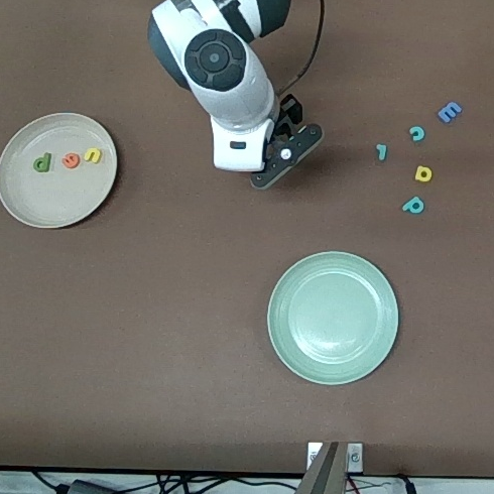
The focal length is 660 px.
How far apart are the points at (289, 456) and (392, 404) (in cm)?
16.8
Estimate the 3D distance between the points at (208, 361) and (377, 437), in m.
0.280
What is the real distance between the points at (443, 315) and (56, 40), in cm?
83.3
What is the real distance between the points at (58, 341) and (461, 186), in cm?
68.5
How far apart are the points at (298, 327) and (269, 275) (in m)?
0.094
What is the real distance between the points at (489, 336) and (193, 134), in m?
0.592
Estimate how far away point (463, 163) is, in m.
1.113
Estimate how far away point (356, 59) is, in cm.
118.7
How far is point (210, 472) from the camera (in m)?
0.961
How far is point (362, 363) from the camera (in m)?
1.000
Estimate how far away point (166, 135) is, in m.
1.133
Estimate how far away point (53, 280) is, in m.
1.047
